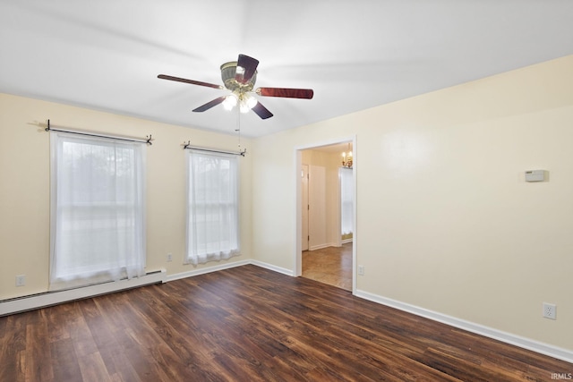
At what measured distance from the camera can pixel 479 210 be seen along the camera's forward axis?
2.55 meters

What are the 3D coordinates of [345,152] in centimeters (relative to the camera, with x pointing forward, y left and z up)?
(701, -162, 106)

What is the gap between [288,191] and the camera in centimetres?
454

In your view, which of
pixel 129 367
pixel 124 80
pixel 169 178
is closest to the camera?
pixel 129 367

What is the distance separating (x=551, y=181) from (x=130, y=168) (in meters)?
4.87

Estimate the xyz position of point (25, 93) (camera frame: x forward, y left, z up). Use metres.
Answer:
(2.95, 3.03, 1.13)

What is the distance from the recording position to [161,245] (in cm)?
411

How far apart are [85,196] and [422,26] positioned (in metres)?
4.14

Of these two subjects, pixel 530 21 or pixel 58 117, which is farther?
pixel 58 117

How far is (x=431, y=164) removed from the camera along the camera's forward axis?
288 cm

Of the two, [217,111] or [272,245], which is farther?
[272,245]

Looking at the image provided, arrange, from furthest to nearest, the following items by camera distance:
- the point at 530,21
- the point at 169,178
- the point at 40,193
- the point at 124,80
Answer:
the point at 169,178 → the point at 40,193 → the point at 124,80 → the point at 530,21

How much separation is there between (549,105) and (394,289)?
237 centimetres

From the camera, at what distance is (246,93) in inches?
92.3

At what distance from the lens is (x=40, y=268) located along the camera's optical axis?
3139mm

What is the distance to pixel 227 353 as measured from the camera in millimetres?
2221

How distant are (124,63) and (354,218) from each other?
10.2ft

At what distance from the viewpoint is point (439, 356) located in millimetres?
2164

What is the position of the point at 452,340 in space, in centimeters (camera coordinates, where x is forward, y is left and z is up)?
(240, -157, -141)

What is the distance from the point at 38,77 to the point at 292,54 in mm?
2570

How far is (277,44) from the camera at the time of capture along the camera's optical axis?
1.98m

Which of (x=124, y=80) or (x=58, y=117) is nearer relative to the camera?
(x=124, y=80)

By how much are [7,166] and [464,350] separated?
204 inches
